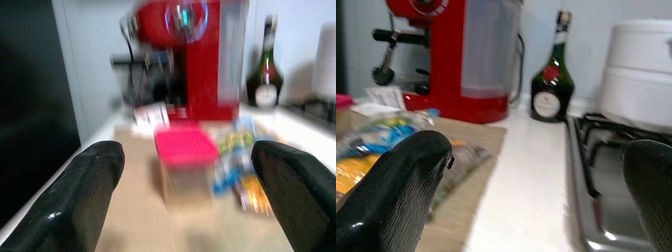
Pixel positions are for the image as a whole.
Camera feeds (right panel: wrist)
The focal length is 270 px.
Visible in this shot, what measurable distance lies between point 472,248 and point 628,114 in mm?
341

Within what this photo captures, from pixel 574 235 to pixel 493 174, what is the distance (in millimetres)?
126

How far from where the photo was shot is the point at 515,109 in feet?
2.199

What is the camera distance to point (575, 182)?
0.303 meters

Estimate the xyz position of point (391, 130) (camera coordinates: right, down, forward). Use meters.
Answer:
(-0.119, 0.005, 0.293)

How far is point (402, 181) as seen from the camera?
66 mm

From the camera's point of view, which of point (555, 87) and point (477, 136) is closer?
point (477, 136)

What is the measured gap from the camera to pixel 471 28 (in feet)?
1.563

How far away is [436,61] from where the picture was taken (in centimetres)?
50.2

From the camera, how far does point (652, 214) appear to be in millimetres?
81

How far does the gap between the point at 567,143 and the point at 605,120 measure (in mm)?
99

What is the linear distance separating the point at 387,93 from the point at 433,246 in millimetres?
394

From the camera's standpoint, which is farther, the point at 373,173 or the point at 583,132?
the point at 583,132

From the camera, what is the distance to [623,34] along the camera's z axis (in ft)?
1.450

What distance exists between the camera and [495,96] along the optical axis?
21.04 inches

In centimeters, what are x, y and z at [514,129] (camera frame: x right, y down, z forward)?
(2.0, 0.7, 51.8)

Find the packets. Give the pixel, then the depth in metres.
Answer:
(370, 147), 0.275 metres

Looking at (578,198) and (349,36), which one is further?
(349,36)
